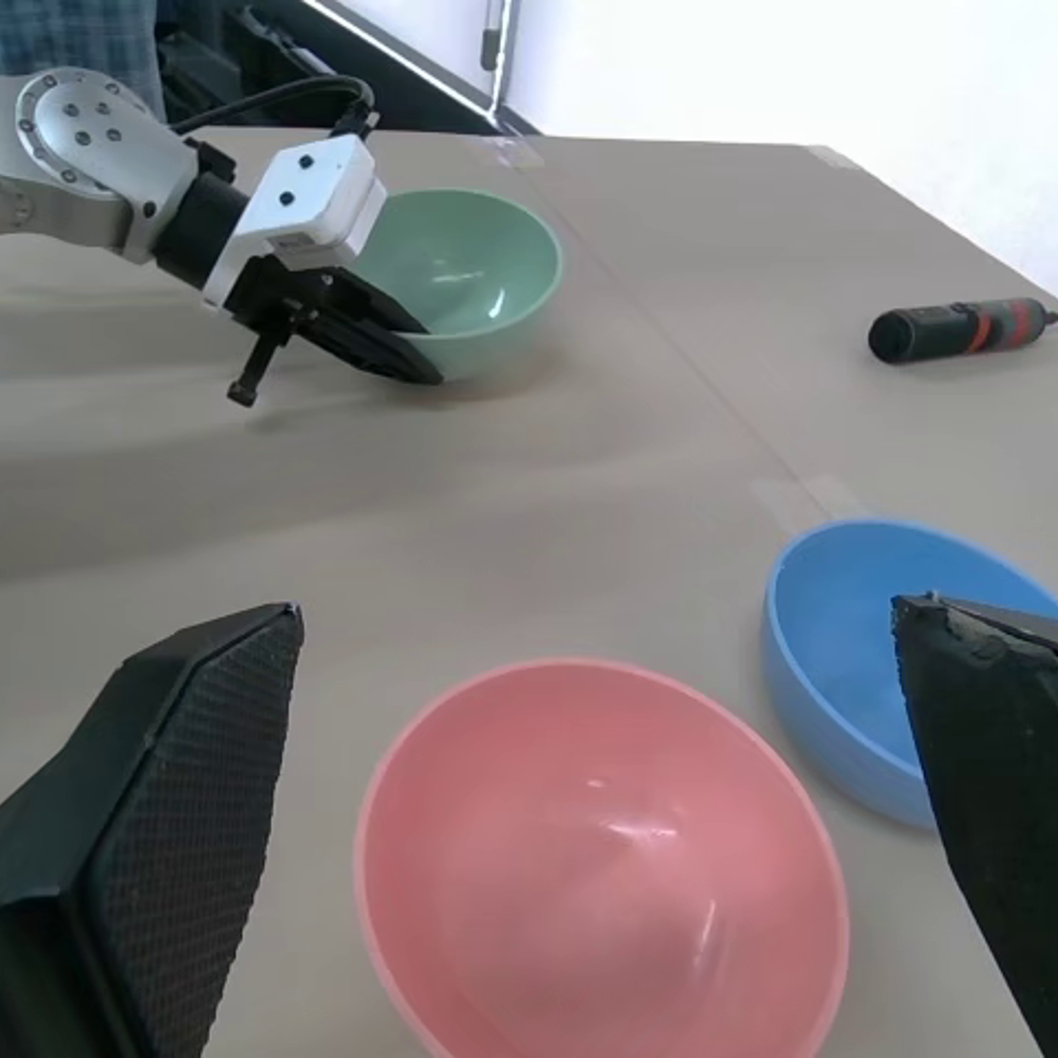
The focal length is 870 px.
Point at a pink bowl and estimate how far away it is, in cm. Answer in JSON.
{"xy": [605, 847], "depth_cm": 29.1}
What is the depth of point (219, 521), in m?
0.369
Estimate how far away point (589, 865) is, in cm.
28.6
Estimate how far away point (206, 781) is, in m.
0.074
